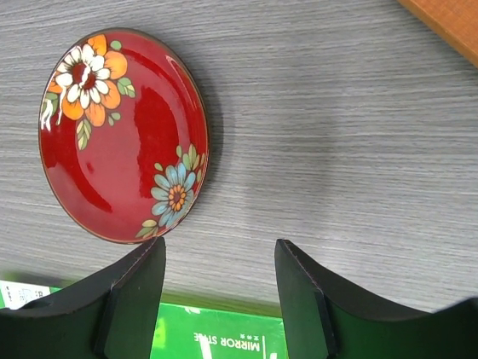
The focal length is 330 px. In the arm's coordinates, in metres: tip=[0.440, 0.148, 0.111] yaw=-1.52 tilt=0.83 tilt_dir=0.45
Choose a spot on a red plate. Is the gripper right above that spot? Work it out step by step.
Red plate: pixel (123, 130)
Going straight down, the gripper lands at: (270, 215)
Error right in the picture ≈ -0.113 m
Error up in the picture ≈ 0.060 m
Picture right, in the arm's axes = (cos(yaw), sin(yaw)) = (cos(-1.52), sin(-1.52)) = (0.051, -0.999)
Picture up, in the arm's axes = (-sin(yaw), cos(yaw)) = (0.999, 0.051)
Move = error right × picture right + error up × picture up = -0.113 × (0.051, -0.999) + 0.060 × (0.999, 0.051) = (0.054, 0.116) m
New position = tip + move = (0.440, 0.148) + (0.054, 0.116) = (0.494, 0.264) m
Distance to move = √(0.054² + 0.116²) = 0.128 m
Lined up (within 0.02 m)? 0.128 ≥ 0.02, so no
